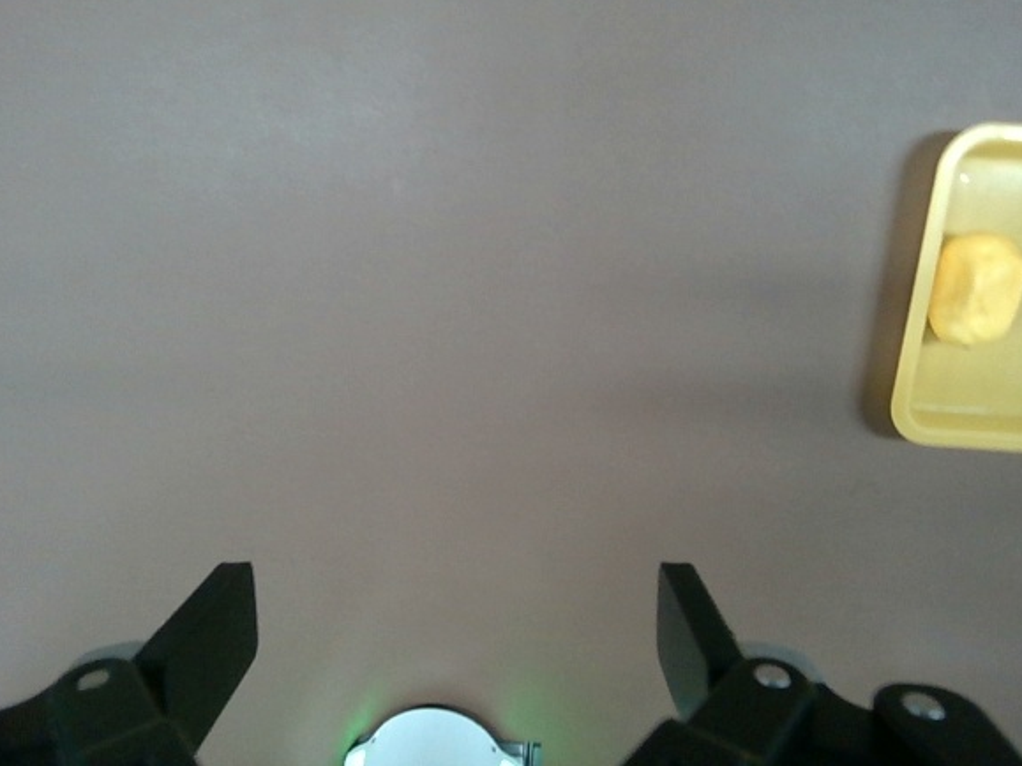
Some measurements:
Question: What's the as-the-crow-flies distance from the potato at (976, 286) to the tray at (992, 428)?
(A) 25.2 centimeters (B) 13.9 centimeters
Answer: (B)

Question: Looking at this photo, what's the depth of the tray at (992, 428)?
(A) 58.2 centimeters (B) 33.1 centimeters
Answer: (A)

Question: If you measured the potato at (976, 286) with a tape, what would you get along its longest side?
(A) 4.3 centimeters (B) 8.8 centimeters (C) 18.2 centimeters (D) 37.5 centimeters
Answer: (B)

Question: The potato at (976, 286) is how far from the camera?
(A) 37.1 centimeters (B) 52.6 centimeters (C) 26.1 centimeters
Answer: (B)

